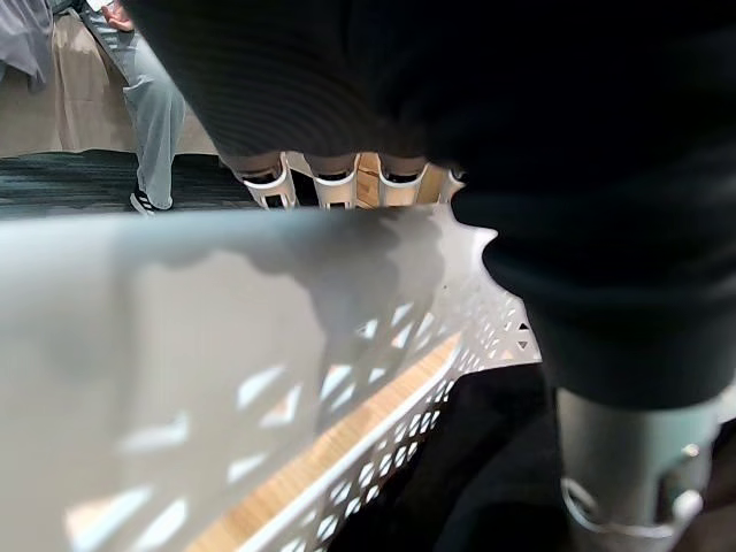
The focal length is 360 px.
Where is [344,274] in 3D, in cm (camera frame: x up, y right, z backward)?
(0.5, -0.7, -7.7)

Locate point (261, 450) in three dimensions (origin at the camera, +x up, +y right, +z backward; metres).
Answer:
(-0.031, -0.023, -0.073)

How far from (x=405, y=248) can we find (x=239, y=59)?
1.91 inches

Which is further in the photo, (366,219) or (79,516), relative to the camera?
(366,219)

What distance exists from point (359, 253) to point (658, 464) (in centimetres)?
6.8

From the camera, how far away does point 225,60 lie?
0.206ft

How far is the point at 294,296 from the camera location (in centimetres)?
7.0

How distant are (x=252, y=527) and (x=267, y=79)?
0.093 m

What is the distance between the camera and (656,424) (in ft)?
0.203

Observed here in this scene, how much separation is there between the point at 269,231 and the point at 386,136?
3.2 centimetres

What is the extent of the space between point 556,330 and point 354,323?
0.139 feet

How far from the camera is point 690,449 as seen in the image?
6.4cm

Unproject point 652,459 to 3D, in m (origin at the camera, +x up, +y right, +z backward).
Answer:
(-0.029, 0.050, -0.065)

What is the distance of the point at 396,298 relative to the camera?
90 mm

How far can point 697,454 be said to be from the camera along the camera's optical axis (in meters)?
0.064

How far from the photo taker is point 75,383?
1.84 inches

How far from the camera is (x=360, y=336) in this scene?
88mm

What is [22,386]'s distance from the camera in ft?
0.140

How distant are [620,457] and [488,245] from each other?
4.6 cm
